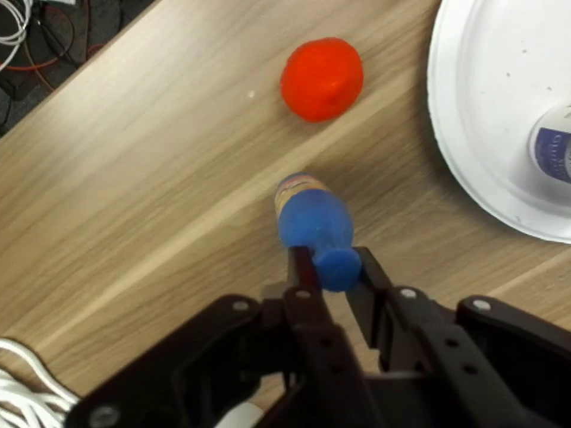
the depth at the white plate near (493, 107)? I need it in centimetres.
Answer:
27.3 centimetres
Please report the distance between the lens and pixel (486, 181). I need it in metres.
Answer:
0.269 metres
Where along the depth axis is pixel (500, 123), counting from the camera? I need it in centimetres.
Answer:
27.6 centimetres
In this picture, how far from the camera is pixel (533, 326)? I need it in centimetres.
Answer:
11.7 centimetres
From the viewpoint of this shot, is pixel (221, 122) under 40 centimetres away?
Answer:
Yes
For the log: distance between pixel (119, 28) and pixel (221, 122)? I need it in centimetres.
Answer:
115.7 centimetres
